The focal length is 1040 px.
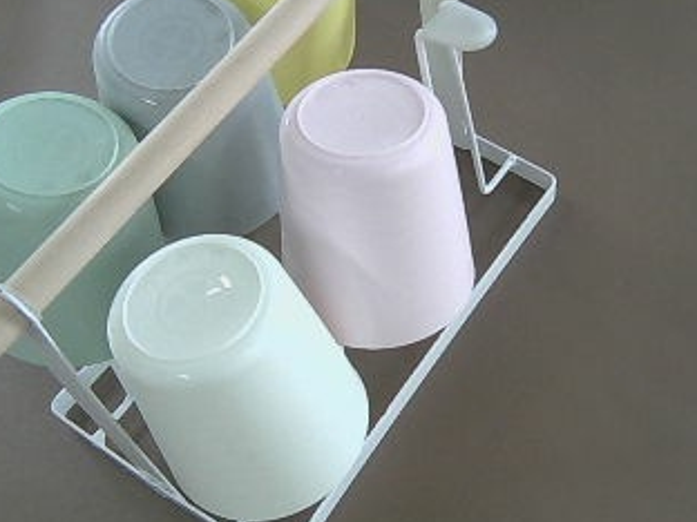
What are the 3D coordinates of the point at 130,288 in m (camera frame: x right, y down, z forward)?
(-0.066, 0.009, 0.330)

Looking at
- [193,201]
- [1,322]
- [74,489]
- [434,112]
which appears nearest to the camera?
[1,322]

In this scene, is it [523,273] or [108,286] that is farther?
[523,273]

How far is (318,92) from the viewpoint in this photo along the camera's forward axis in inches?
14.30

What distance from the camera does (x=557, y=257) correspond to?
50.1 centimetres

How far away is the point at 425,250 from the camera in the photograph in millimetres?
365

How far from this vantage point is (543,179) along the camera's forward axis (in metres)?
0.519

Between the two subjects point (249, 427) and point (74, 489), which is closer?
point (249, 427)

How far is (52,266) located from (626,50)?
360 mm

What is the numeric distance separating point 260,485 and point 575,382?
17.8 centimetres

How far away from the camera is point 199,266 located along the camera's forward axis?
33.1 cm

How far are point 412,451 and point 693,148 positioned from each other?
217mm

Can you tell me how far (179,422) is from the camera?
0.327 metres

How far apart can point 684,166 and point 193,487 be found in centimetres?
30.2

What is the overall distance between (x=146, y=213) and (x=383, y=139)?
94 millimetres

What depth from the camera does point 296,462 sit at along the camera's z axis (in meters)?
0.347

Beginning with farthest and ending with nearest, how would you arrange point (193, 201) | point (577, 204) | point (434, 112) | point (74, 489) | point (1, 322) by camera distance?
point (577, 204) → point (74, 489) → point (193, 201) → point (434, 112) → point (1, 322)

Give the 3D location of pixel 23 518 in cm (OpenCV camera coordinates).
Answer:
(-14.0, 11.2, 46.7)

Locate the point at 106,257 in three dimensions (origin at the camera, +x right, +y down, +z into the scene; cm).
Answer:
(-8.2, -0.1, 37.0)

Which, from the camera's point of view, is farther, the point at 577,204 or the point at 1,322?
the point at 577,204

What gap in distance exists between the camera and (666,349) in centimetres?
46.9

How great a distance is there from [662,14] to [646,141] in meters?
0.090

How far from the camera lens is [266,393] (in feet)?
1.055
